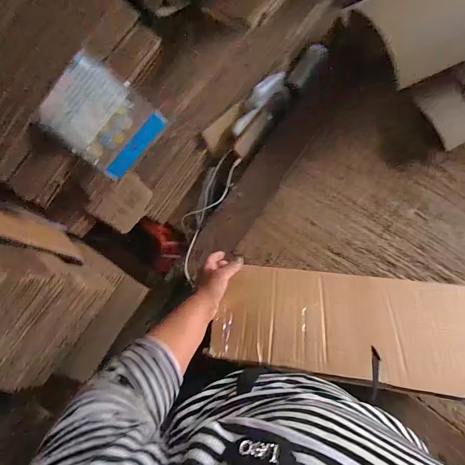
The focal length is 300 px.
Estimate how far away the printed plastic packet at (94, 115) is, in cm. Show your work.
Opposite edges: (55, 83), (144, 151)
True size ≈ 18.7 cm
Size in pixels = √((144 − 55)² + (151 − 83)²) = 112 px
Depth = focal length × true size / size in pixels = 300 × 18.7 / 112 = 50.1 cm
